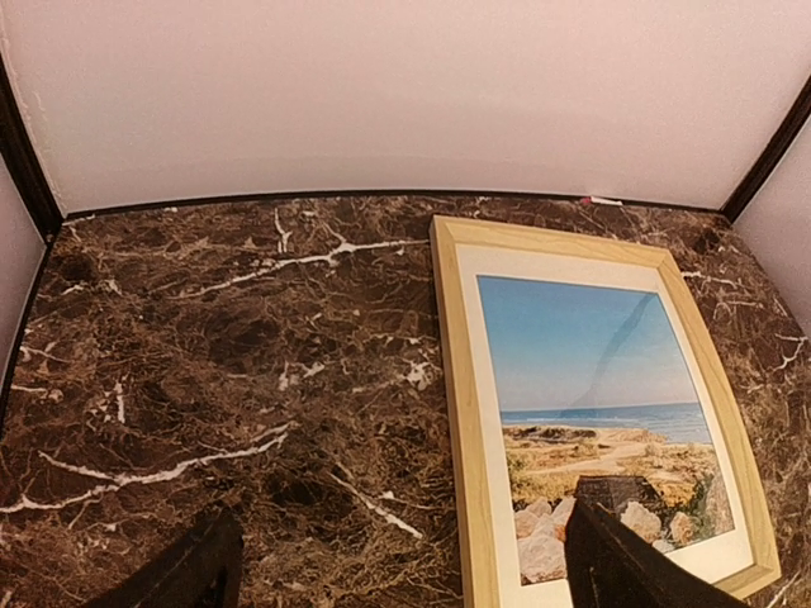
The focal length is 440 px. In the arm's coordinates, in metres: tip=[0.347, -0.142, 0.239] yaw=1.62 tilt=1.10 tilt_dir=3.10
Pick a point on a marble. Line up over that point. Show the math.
Marble: at (235, 355)
Going straight down, the gripper lands at: (345, 577)
Gap right in the picture ~ -0.107 m
Gap up in the picture ~ 0.178 m
Picture right, in the arm's axes = (cos(yaw), sin(yaw)) = (cos(1.62), sin(1.62)) = (-0.049, 0.999)
Picture up, in the arm's axes = (-sin(yaw), cos(yaw)) = (-0.999, -0.049)
Move = gap right * picture right + gap up * picture up = -0.107 * (-0.049, 0.999) + 0.178 * (-0.999, -0.049) = (-0.173, -0.116) m
Goal = tip + move = (0.347, -0.142) + (-0.173, -0.116) = (0.174, -0.258) m
Distance to move = sqrt((-0.173)**2 + (-0.116)**2) = 0.208 m
Lined up to begin with (within 0.02 m)? 0.208 >= 0.02, so no
